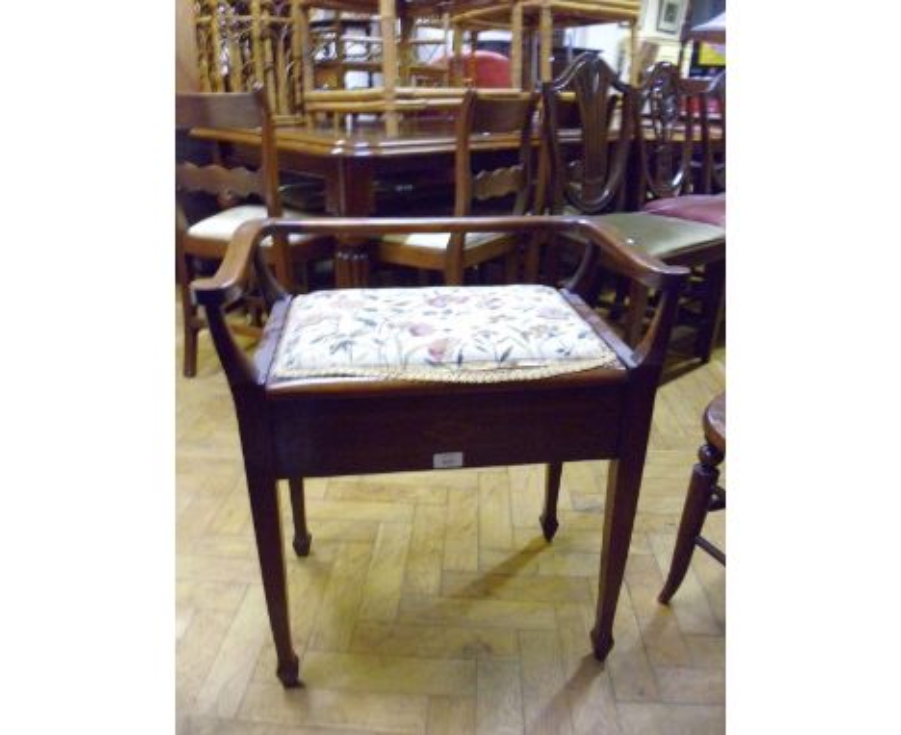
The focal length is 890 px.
The seat cushion at (439, 335) sits 1.080 metres from the camera.
Of the surface at (391, 616) and the surface at (447, 451), the one sitting further away is the surface at (391, 616).
The distance between the lens and the surface at (326, 462) is 1.067 metres.
A string stretched from the seat cushion at (439, 335) to the surface at (326, 462) would measure 0.205 metres.
The distance from the surface at (447, 451) to the surface at (391, 616) is 0.407 metres.
